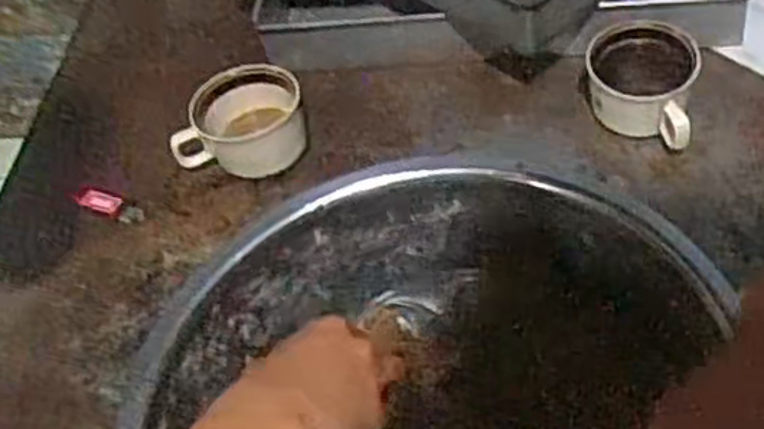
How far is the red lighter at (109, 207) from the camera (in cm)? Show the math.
Endpoints: (75, 195), (144, 216)
Real size ≈ 6.1 cm
Apparent size = √((144 − 75)² + (216 − 195)²) = 72 px
Focal length ≈ 910 px
Depth = focal length × real size / apparent size = 910 × 6.1 / 72 = 77.1 cm
